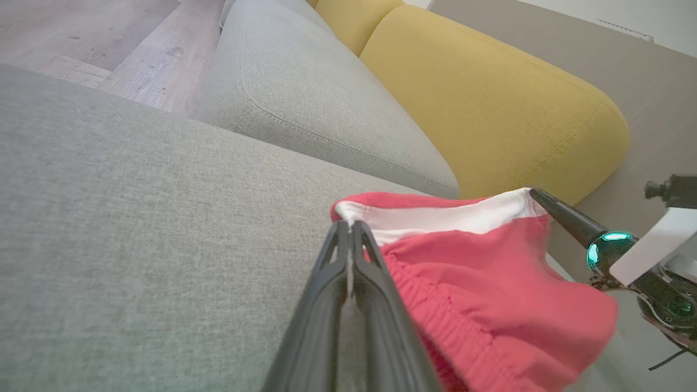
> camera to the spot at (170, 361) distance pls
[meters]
Looks like 0.086 meters.
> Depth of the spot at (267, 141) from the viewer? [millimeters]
Roughly 387 millimeters from the viewpoint.
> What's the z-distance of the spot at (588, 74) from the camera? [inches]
31.0 inches.
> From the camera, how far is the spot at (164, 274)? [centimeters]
10.4 centimeters, roughly.
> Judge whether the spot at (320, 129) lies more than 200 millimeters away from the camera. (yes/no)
yes
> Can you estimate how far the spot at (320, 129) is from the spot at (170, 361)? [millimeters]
It's about 381 millimeters.
